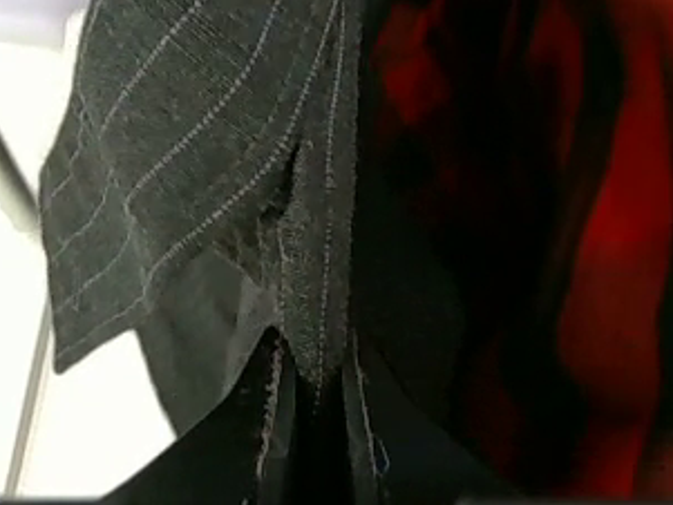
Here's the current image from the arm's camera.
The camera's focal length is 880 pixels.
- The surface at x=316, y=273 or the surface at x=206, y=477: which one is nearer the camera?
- The surface at x=206, y=477, it seems.
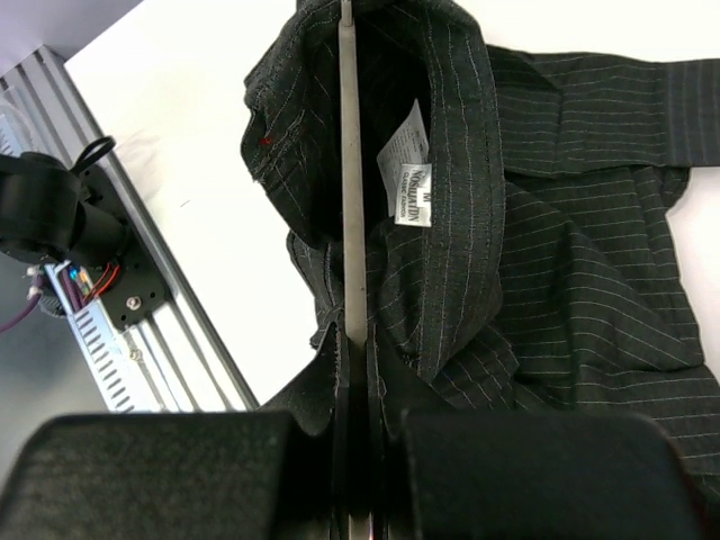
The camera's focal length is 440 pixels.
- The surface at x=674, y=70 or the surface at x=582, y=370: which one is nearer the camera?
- The surface at x=582, y=370, it seems.
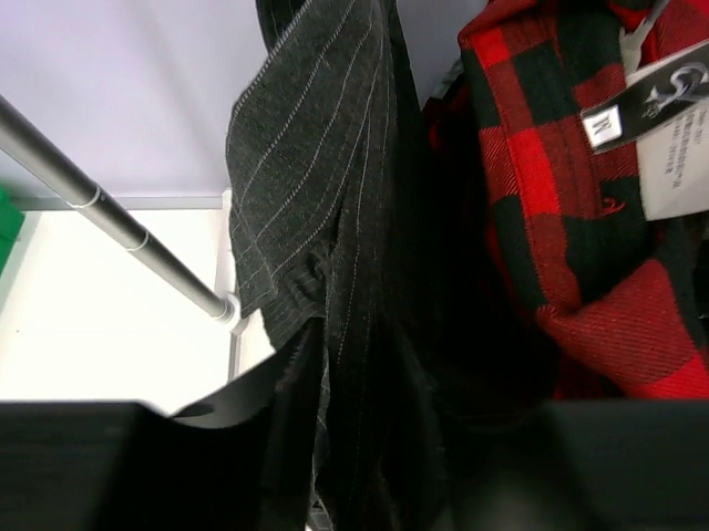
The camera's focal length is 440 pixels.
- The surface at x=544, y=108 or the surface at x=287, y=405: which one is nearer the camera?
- The surface at x=287, y=405, it seems.
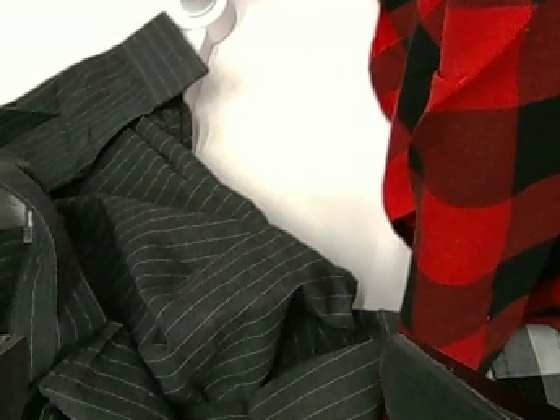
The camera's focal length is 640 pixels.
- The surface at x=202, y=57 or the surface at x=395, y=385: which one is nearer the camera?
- The surface at x=395, y=385, it seems.
